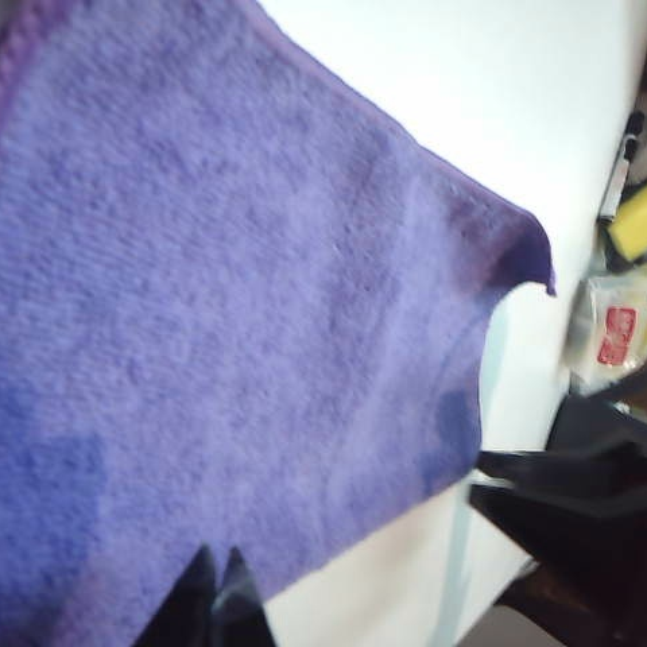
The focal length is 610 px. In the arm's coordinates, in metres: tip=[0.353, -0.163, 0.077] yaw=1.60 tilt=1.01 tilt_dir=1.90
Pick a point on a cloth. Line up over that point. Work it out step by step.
Cloth: pixel (214, 290)
Spot straight below the gripper: (71, 502)
Error right in the image ~ 0.041 m
Error up in the image ~ 0.034 m
Image right, in the arm's axes = (cos(yaw), sin(yaw)) = (cos(1.60), sin(1.60)) = (-0.029, 1.000)
Image up, in the arm's axes = (-sin(yaw), cos(yaw)) = (-1.000, -0.029)
Move = error right * image right + error up * image up = 0.041 * (-0.029, 1.000) + 0.034 * (-1.000, -0.029) = (-0.035, 0.040) m
Goal = tip + move = (0.353, -0.163) + (-0.035, 0.040) = (0.318, -0.123) m
Distance to move = sqrt((-0.035)**2 + 0.040**2) = 0.053 m
Lined up before the move (within 0.02 m)? 0.053 >= 0.02, so no
